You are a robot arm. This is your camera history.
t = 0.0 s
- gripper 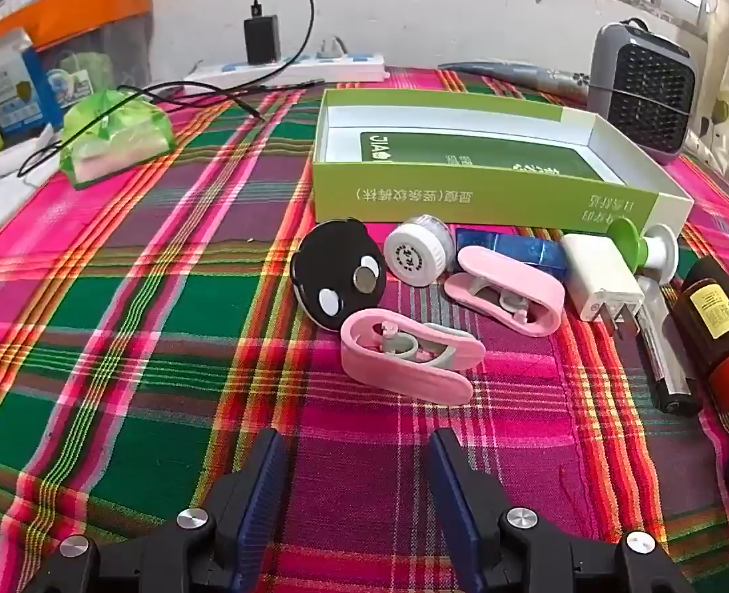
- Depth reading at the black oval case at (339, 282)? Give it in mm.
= 151
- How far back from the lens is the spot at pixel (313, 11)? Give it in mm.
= 543
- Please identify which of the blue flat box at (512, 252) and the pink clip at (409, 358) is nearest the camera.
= pink clip
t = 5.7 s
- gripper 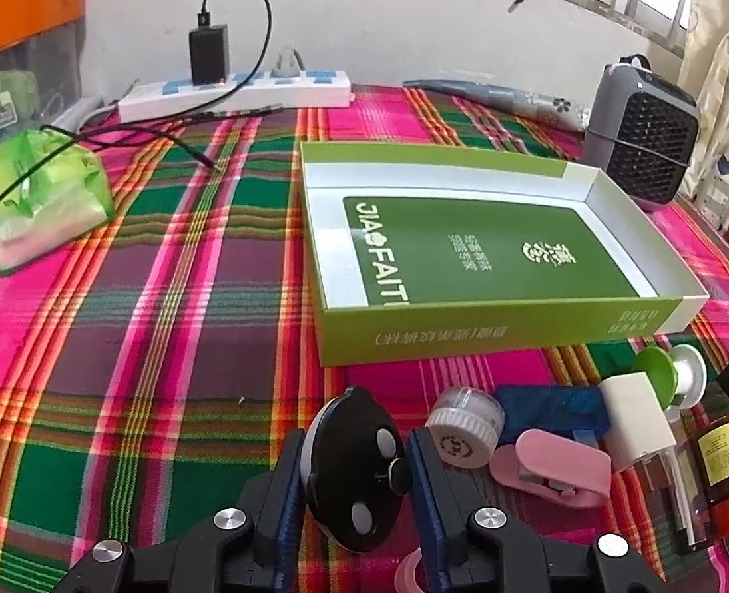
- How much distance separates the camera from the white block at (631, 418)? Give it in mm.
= 142
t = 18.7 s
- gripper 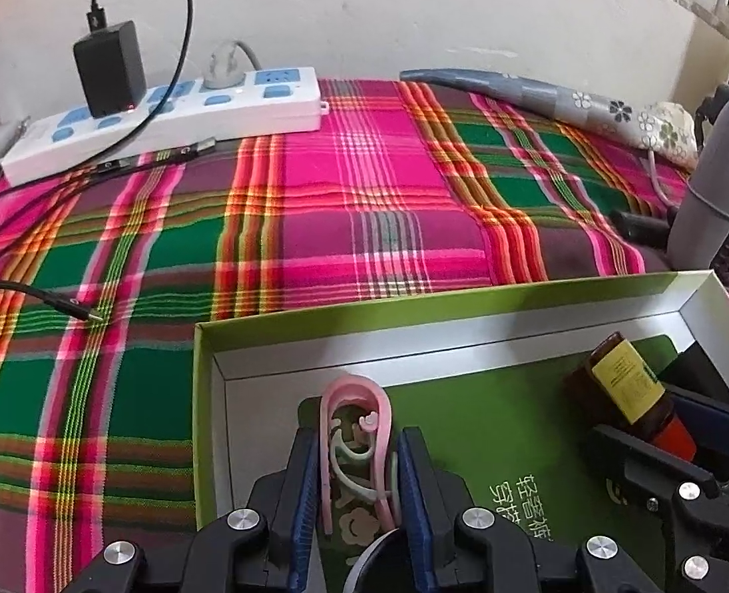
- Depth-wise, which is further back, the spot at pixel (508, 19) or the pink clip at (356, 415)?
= spot at pixel (508, 19)
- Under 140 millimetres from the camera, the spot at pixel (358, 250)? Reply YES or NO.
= NO
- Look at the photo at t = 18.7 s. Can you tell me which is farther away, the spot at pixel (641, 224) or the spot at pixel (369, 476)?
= spot at pixel (641, 224)
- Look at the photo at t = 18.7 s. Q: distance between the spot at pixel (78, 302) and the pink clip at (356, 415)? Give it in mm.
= 143
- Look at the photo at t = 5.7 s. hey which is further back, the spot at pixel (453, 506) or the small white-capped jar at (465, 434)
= small white-capped jar at (465, 434)
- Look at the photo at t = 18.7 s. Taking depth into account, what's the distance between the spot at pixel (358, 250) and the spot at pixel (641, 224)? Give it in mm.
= 191
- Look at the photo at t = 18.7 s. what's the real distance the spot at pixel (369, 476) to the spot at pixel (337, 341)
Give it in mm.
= 45
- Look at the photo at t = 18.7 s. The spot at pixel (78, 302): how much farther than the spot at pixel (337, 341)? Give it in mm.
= 26
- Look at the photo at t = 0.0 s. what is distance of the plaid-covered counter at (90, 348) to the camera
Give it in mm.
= 151
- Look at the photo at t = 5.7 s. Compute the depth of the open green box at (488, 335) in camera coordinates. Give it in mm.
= 172
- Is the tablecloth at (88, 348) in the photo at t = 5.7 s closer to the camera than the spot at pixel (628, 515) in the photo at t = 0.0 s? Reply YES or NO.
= NO
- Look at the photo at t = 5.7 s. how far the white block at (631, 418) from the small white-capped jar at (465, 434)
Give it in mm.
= 82
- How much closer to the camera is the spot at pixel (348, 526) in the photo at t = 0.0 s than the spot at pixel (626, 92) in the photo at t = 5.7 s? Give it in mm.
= 154
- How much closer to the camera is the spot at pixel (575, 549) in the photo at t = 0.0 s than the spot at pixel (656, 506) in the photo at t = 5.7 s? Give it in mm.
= 67
